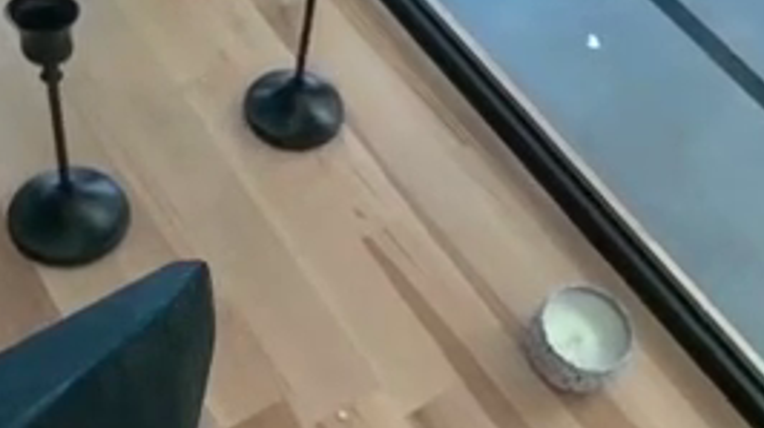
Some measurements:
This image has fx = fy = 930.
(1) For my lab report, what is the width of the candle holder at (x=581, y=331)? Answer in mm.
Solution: Probably around 67 mm.
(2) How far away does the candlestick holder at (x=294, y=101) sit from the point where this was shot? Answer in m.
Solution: I'd estimate 0.645 m.
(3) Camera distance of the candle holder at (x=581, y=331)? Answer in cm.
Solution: 57.1 cm, roughly.
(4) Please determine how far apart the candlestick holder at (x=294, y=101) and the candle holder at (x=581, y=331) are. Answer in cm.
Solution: I'd say 24.8 cm.
